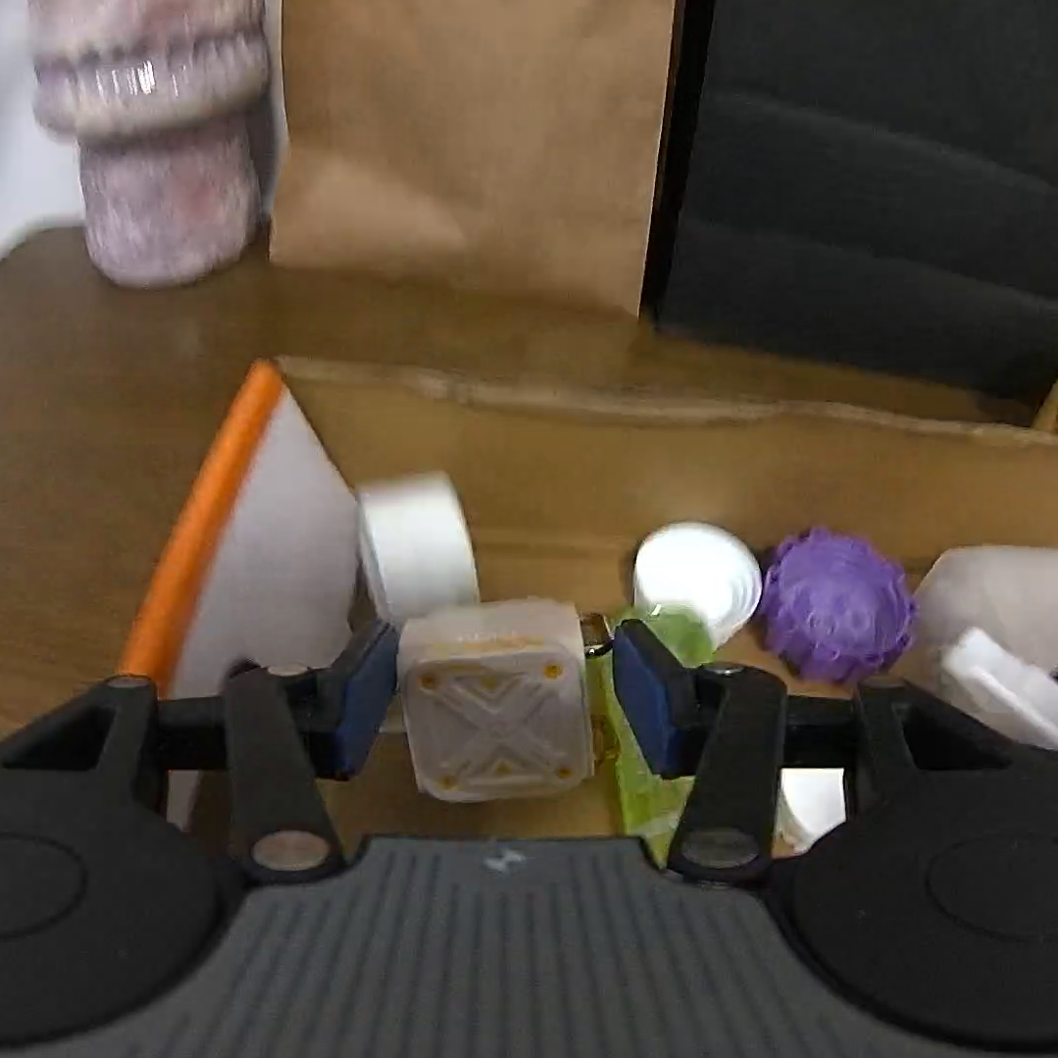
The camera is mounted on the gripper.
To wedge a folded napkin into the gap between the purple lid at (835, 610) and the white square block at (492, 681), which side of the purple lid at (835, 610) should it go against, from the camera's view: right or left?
left
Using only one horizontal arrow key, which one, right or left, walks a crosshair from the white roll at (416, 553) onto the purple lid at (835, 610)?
right
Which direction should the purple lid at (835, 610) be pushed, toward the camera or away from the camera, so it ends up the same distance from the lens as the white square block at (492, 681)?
toward the camera
